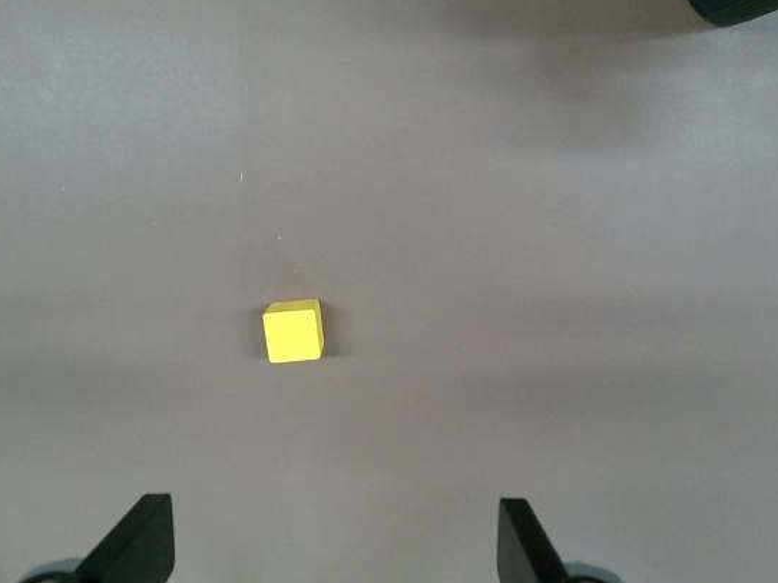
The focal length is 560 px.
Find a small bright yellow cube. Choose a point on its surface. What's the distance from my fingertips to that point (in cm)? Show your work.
Where the fingertips would meet: at (340, 512), depth ≈ 16.4 cm
Small bright yellow cube: at (293, 323), depth ≈ 51.8 cm
Ahead = object depth − fingertip depth = 51.8 − 16.4 = 35.4 cm
Right of the fingertips ≈ -6.8 cm
Down from the fingertips ≈ -4.8 cm
Distance = √(ahead² + right² + down²) = √(35.4² + (-6.8)² + (-4.8)²) = 36.4 cm
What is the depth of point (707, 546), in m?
0.648
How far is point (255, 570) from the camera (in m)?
0.648
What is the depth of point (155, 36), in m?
0.503
